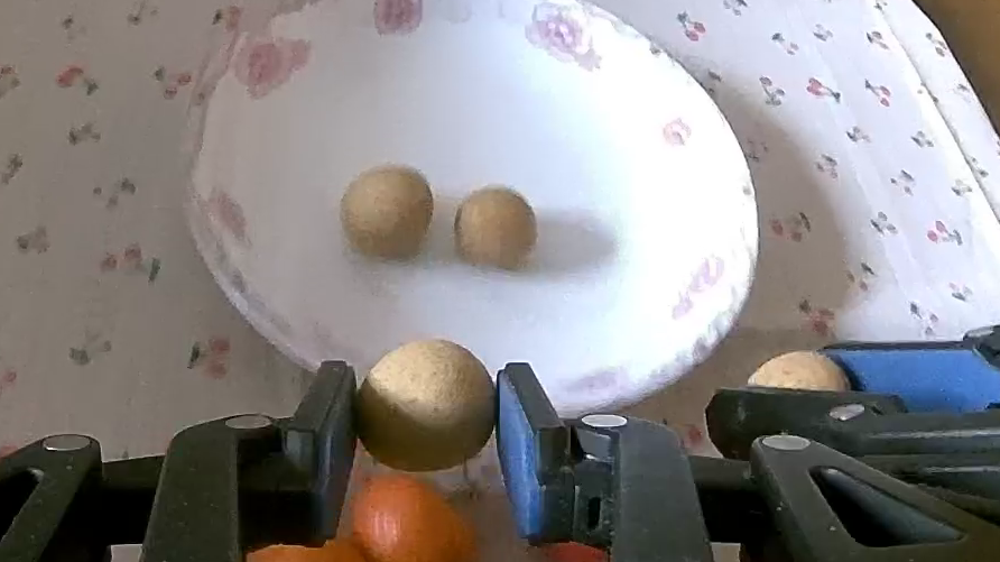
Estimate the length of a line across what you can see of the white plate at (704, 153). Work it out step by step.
Actual span ≈ 17.8 cm
Edges: (197, 133), (758, 233)
Span in the image = √((758 − 197)² + (233 − 133)²) = 570 px
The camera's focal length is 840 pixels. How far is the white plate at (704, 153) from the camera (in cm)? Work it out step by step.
Depth = focal length × actual span ÷ span in the image = 840 × 17.8 ÷ 570 = 26.2 cm
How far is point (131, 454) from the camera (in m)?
0.211
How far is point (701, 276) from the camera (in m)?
0.253
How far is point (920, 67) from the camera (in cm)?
38.0
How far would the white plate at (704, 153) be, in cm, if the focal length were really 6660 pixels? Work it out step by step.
Depth = focal length × actual span ÷ span in the image = 6660 × 17.8 ÷ 570 = 208.0 cm
